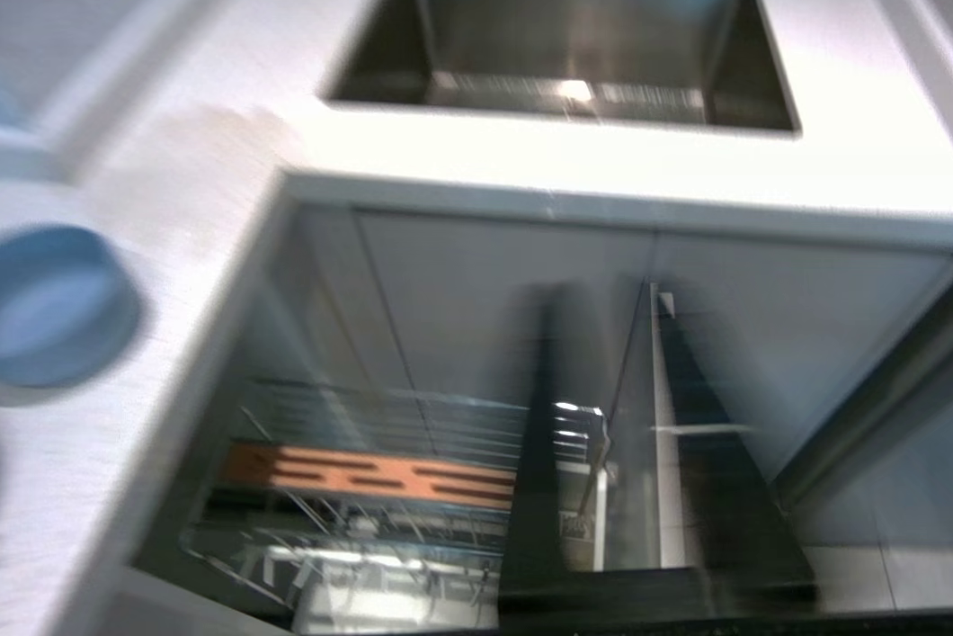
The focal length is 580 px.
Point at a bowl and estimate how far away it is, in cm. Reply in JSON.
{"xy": [48, 309], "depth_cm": 39.7}
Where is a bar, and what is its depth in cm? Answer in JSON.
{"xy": [371, 470], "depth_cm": 65.2}
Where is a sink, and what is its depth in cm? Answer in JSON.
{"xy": [569, 59], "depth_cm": 100.0}
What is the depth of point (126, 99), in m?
0.569
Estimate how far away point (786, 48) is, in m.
0.722
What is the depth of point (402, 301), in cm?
72.1
